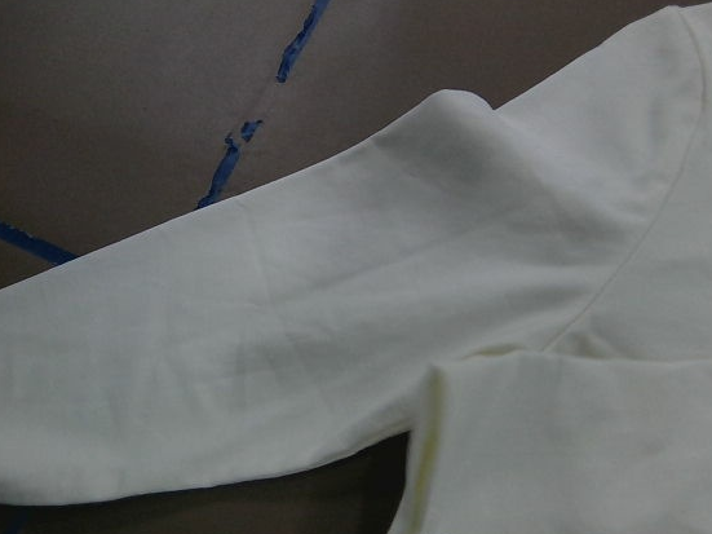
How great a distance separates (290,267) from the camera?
11.40 inches

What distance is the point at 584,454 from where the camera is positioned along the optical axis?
22.1cm

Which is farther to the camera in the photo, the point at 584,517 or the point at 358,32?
the point at 358,32

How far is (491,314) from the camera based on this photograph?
0.254 meters

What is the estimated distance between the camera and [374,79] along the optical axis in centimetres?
32.4

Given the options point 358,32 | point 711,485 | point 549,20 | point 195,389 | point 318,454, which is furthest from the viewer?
point 358,32

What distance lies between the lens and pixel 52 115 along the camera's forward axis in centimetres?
38.6

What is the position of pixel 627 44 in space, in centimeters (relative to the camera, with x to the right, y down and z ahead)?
(13.1, -10.7, 28.9)

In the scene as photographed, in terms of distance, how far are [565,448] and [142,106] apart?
0.994 ft

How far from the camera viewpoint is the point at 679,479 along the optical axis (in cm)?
21.0

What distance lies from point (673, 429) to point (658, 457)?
0.012 meters

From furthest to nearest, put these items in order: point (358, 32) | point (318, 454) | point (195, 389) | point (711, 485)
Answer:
point (358, 32), point (195, 389), point (318, 454), point (711, 485)

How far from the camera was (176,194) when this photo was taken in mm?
330

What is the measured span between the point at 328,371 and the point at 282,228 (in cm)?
8.0

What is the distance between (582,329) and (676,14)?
0.167 metres

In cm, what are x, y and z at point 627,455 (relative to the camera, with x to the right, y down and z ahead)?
(9.7, 6.7, 21.8)

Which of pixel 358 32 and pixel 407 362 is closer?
pixel 407 362

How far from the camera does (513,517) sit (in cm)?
21.8

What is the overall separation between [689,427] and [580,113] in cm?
14.5

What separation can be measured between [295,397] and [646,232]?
16.4 cm

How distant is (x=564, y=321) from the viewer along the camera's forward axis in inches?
9.65

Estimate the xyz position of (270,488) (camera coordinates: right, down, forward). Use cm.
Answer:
(-3.5, 9.2, 25.0)

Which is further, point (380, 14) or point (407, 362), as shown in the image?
point (380, 14)
